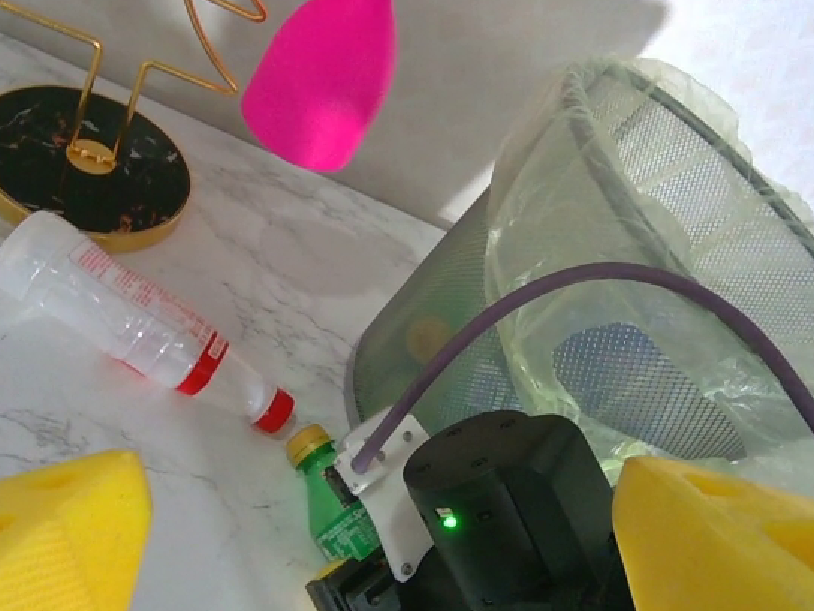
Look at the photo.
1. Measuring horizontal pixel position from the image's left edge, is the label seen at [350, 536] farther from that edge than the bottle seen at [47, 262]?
Yes.
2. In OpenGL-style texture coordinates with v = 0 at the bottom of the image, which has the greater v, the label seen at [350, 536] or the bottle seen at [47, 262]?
The bottle.
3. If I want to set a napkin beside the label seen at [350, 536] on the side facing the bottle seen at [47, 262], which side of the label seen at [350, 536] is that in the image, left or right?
Left.
